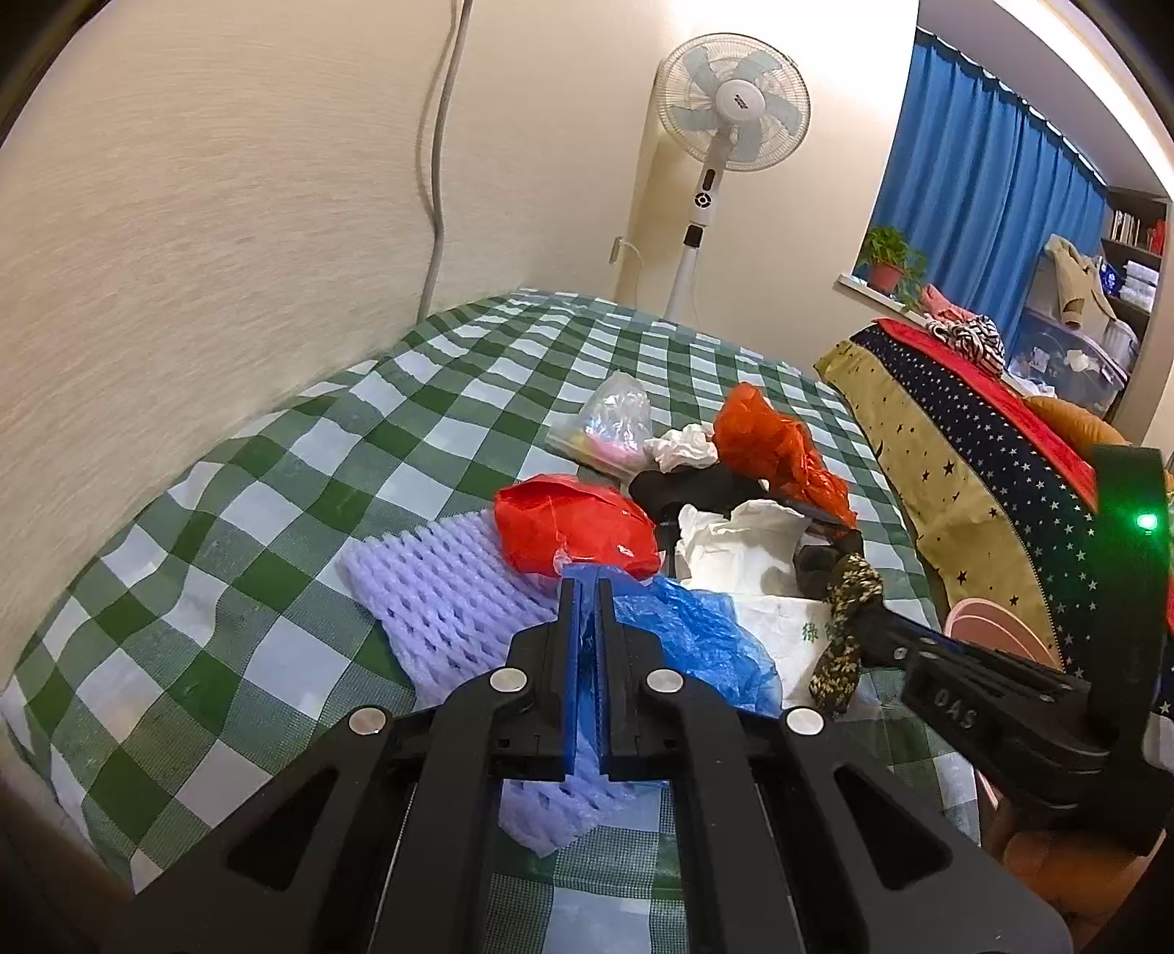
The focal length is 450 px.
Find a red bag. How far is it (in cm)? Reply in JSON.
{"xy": [552, 518], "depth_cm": 19.5}
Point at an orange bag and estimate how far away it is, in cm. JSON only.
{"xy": [756, 442], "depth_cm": 25.2}
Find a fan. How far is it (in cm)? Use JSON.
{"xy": [735, 104], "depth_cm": 82.2}
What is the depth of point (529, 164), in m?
0.464
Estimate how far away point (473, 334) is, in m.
0.399
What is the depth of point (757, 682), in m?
0.142
